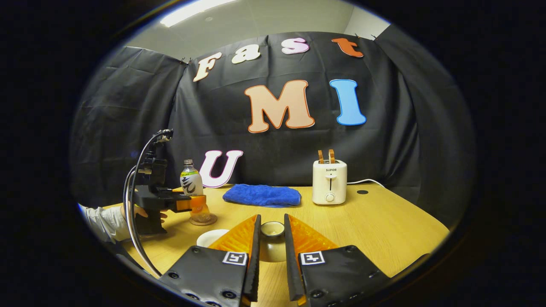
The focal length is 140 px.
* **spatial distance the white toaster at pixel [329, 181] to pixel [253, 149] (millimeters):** 504
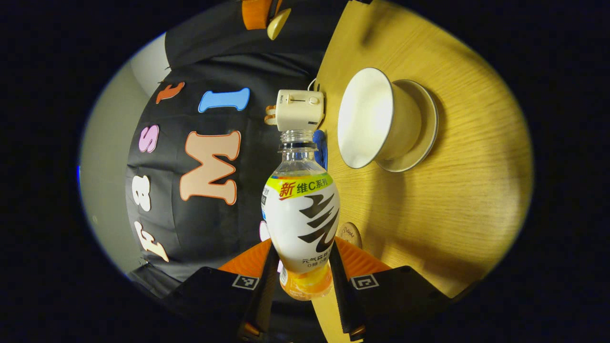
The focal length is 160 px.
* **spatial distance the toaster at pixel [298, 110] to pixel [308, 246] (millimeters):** 441
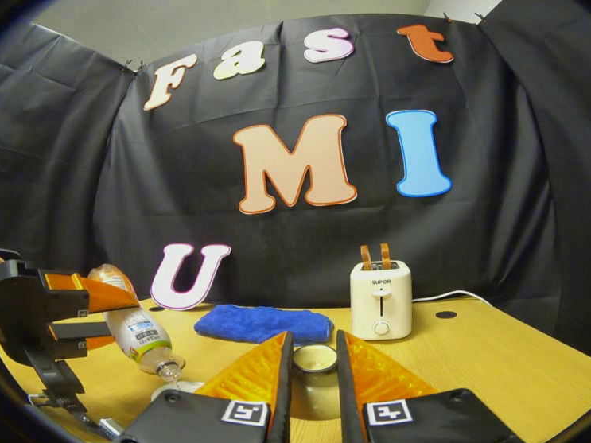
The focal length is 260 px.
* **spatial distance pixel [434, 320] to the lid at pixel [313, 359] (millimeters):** 531
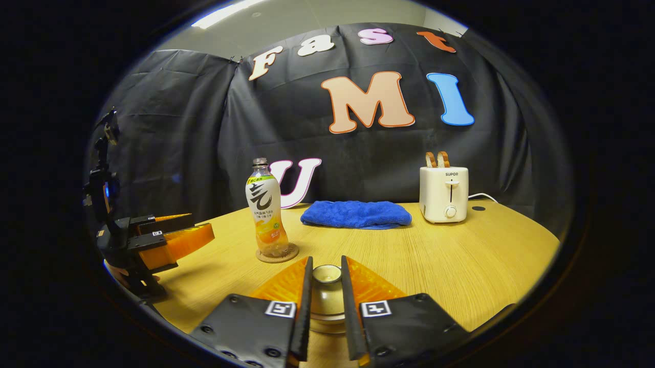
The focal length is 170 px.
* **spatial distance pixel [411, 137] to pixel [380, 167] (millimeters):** 197
